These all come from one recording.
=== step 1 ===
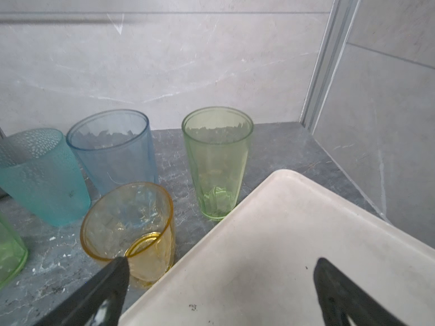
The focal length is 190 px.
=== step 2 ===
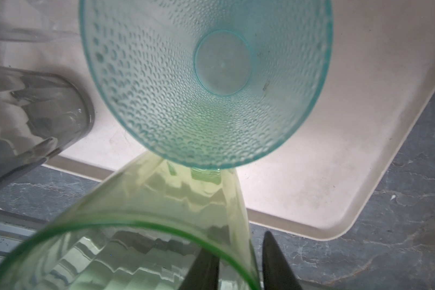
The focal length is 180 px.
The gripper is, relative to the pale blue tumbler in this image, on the right.
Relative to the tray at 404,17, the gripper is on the left.
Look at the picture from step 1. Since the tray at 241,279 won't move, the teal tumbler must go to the right in the image to meet it.
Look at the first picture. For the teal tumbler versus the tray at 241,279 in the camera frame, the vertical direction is up.
